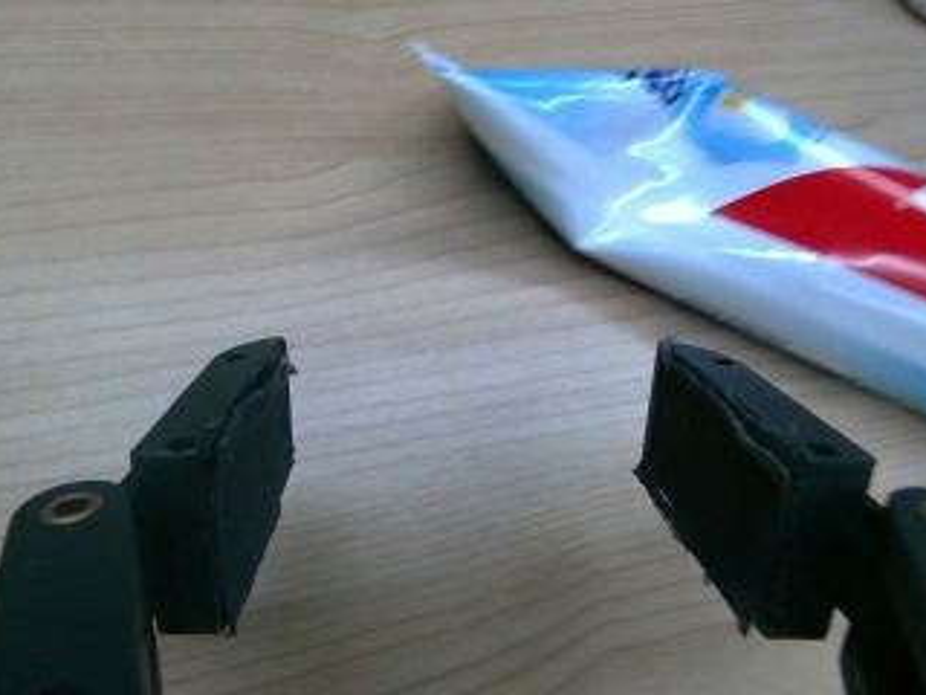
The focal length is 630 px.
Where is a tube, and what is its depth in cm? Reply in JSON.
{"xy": [811, 247], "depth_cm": 12.6}
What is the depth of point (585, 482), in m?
0.126
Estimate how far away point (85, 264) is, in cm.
14.1
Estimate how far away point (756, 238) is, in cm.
12.9
